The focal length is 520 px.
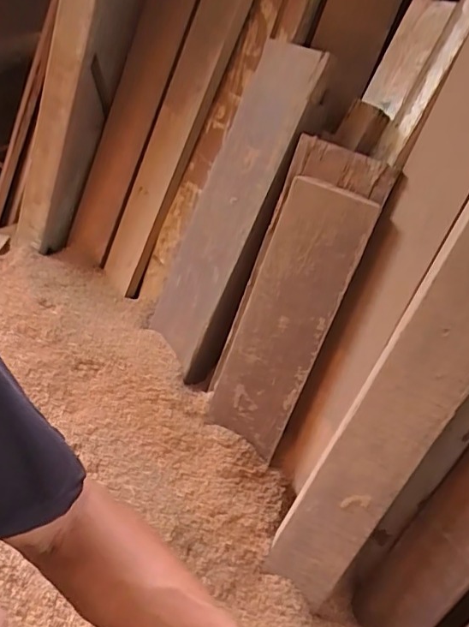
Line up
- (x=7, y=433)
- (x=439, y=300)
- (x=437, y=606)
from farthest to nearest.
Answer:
(x=437, y=606)
(x=439, y=300)
(x=7, y=433)

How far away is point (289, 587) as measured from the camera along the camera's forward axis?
2.476ft

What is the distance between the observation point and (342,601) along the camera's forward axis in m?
0.866

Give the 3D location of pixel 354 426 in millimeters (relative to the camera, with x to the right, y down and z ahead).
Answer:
(163, 154, 696)

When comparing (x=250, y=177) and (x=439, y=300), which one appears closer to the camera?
(x=439, y=300)

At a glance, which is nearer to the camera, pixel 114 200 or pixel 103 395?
pixel 103 395

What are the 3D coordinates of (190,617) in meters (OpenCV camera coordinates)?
(-0.031, 0.214, 0.346)

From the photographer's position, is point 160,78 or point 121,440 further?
point 160,78

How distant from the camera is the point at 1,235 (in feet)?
3.547

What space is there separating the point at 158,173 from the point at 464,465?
2.243ft

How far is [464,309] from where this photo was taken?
25.23 inches

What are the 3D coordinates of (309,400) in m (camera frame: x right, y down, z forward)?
(0.121, 0.142, 0.830)

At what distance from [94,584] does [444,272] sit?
20.55 inches

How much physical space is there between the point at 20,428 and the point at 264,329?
50.4cm

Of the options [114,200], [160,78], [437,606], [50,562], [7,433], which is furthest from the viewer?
[114,200]

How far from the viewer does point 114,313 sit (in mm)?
968

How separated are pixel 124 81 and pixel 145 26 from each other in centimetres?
9.4

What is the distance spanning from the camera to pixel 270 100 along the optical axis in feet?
2.555

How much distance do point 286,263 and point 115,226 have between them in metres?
0.417

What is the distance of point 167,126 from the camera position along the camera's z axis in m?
0.913

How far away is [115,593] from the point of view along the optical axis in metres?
0.355

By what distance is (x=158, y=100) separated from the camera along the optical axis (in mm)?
912

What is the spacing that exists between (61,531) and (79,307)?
0.627 meters
